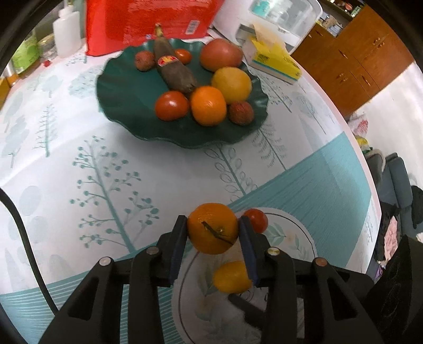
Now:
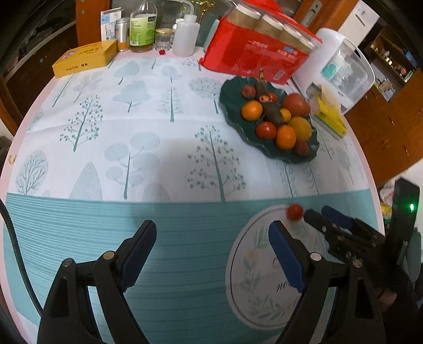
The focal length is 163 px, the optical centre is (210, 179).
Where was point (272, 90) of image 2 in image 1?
[182, 46]
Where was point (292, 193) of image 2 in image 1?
[242, 188]
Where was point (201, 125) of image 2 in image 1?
[79, 142]
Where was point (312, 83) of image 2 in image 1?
[241, 25]
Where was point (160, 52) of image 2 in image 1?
[46, 64]
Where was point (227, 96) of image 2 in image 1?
[110, 80]
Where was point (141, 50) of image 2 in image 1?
[28, 74]
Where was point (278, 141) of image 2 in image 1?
[197, 116]
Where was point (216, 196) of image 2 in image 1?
[121, 248]
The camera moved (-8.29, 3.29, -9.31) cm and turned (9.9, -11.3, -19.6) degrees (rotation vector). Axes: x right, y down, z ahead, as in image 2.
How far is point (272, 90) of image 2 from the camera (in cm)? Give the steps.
Match in image 1: (182, 46)
Lens distortion: too large to triangulate
Estimated depth ≈ 35.0 cm
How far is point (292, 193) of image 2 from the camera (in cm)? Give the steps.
Match in image 1: (242, 188)
Lens distortion: too large to triangulate
Estimated depth ≈ 25.5 cm
